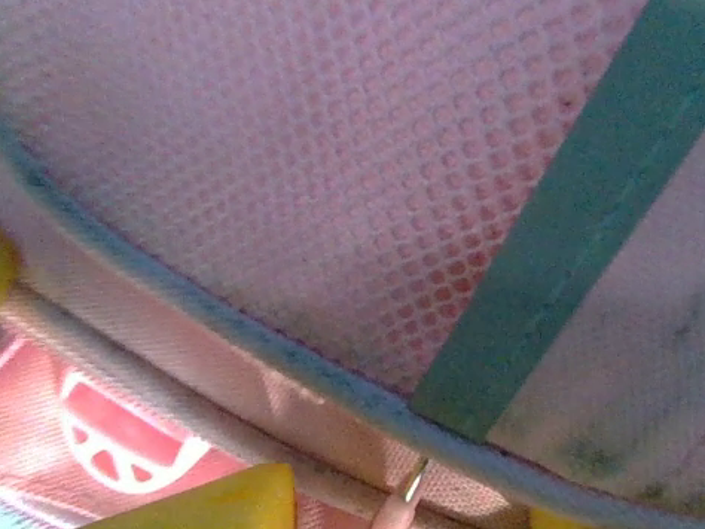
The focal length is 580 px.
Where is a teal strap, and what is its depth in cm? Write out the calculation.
Position in the image: (625, 138)
Edge pixels: (574, 127), (664, 186)
Size in pixels = √((664 - 574)² + (186 - 127)²) = 108 px
True size ≈ 1.1 cm
Depth = focal length × true size / size in pixels = 580 × 1.1 / 108 = 5.9 cm
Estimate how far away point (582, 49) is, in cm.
6.2
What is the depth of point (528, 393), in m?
0.072
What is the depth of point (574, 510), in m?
0.072
